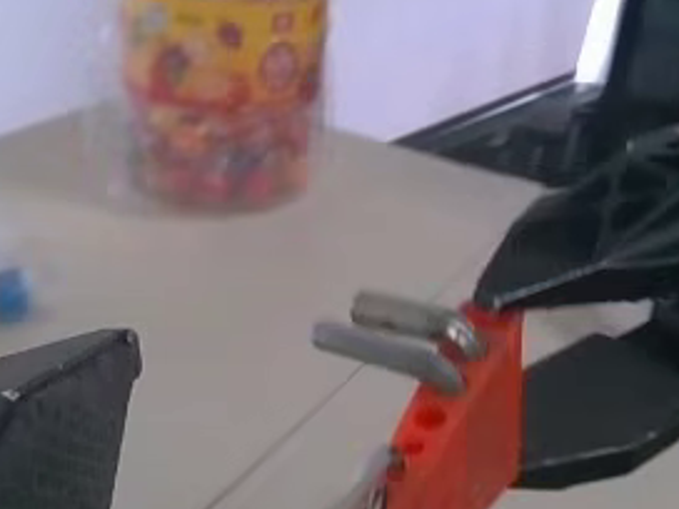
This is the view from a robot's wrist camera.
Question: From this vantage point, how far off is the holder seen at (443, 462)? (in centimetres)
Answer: 13.1 centimetres.

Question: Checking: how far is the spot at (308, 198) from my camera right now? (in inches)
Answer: Looks like 28.9 inches.

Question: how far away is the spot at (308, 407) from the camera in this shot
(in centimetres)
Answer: The camera is 49.2 centimetres from the spot at (308, 407).

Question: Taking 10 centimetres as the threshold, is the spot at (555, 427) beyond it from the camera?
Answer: Yes

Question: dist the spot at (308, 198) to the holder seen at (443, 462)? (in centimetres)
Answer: Straight line: 60.7 centimetres.

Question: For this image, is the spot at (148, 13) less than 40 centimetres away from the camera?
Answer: No

